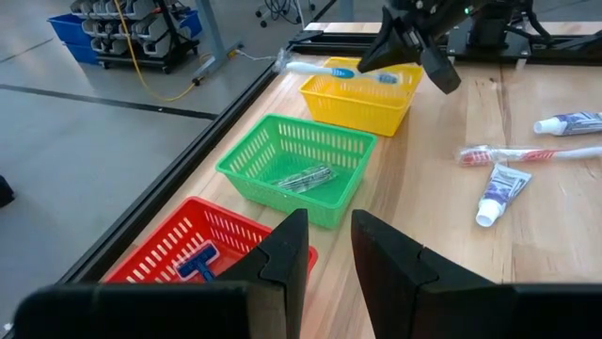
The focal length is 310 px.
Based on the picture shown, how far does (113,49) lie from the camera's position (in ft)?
9.685

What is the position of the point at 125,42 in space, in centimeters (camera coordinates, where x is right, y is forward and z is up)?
(-169.8, 287.8, 123.3)

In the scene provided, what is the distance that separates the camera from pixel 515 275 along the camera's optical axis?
10.42 inches

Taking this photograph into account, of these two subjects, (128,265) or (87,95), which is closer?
(128,265)

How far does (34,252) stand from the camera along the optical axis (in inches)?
58.56

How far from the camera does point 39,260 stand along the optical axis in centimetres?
145.0

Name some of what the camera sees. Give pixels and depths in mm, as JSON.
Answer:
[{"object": "red basket", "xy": [180, 254], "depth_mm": 304}, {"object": "silvery packet", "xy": [306, 177], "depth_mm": 367}, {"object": "blue razor", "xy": [198, 268], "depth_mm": 299}, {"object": "green basket", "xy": [283, 152], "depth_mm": 417}]

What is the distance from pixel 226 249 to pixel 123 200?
163.5 cm

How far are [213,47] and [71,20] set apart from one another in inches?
65.98

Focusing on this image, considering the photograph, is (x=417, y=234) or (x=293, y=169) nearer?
(x=417, y=234)

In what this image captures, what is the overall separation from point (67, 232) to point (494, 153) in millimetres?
1908

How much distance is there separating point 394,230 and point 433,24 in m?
0.332

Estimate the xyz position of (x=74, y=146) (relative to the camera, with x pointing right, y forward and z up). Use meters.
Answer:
(-1.618, 2.132, 0.182)

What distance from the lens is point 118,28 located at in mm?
2775

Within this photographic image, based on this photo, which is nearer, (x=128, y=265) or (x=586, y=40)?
(x=128, y=265)

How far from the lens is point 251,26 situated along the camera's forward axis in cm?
343.6

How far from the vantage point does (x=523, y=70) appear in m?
0.495

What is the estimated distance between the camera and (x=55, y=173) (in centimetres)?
193.1
